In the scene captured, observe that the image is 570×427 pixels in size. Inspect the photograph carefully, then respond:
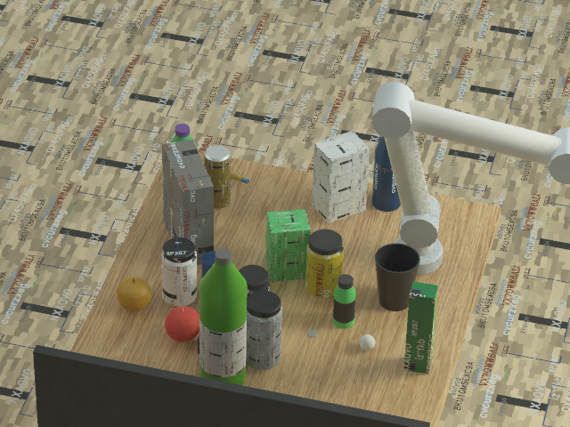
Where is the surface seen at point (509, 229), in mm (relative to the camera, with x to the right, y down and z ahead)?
(569, 39, 5988)

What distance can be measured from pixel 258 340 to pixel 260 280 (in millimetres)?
154

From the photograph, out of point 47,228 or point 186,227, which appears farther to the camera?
point 47,228

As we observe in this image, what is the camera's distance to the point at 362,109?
6.356 m

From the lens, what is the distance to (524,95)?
642.1cm

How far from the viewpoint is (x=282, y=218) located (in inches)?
184.48

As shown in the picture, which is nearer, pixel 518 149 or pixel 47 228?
pixel 518 149

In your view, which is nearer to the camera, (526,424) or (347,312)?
(347,312)

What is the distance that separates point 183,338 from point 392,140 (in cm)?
55.6

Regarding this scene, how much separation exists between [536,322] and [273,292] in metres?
1.196

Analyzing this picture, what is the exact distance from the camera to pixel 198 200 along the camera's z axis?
466.1 cm

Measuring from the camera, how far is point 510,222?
236.51 inches

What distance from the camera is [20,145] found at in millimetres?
6207

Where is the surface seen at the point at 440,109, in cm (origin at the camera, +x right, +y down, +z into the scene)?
(29.8, -19.9, 454.5)

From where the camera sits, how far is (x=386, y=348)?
4593 millimetres

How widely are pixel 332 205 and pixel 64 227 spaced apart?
1.285 metres

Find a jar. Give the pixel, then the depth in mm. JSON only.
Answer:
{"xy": [323, 262], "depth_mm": 4634}

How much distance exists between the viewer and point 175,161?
15.440 ft
